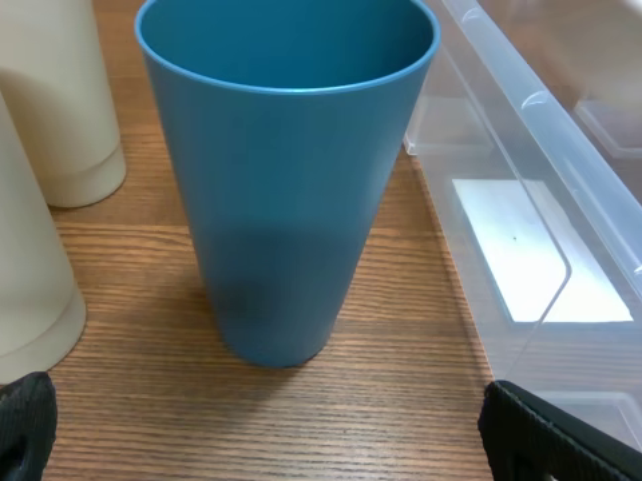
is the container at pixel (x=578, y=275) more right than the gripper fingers yes
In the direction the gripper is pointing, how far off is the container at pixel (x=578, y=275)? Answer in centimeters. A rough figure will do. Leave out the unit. 6
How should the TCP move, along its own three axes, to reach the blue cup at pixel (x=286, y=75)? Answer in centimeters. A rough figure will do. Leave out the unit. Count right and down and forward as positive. (1, -6, 12)
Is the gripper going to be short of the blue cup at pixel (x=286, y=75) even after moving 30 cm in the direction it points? no
